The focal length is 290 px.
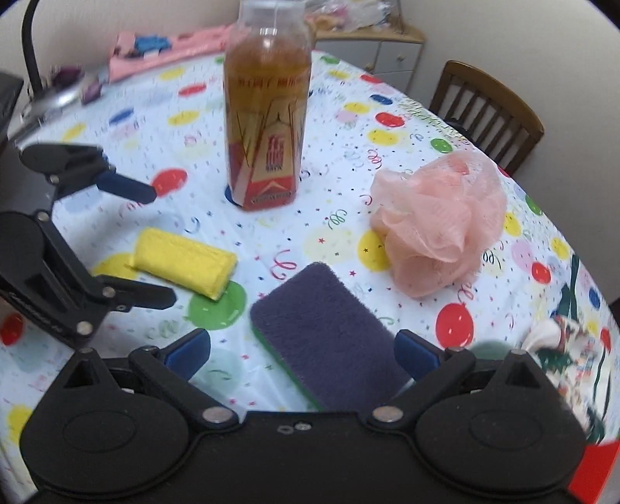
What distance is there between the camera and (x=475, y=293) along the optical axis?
243 millimetres

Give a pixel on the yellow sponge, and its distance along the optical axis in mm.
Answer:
(182,262), 203 mm

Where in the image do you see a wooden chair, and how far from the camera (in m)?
(484, 113), 0.753 m

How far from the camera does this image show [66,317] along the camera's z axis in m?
0.097

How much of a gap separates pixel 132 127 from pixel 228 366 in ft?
1.128

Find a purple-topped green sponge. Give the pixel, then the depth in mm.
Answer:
[333, 333], 176 mm

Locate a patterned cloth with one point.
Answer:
(562, 341)

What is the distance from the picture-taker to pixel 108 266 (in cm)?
20.9

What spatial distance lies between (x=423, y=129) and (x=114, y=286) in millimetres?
438

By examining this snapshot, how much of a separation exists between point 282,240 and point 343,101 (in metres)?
0.287

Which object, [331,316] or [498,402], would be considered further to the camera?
[331,316]

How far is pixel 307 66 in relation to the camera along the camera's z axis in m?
0.162

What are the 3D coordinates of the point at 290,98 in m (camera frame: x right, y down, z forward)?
(-0.009, -0.112, 0.172)

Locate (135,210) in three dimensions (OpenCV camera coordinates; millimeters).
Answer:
(-164, -52, 242)

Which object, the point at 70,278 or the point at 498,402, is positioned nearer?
the point at 498,402

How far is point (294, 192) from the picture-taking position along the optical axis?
0.857ft

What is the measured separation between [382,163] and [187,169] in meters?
0.223

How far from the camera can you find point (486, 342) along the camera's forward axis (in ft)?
0.468

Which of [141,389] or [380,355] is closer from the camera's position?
[141,389]

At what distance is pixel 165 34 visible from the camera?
52.9cm

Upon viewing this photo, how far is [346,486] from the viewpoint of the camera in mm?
40
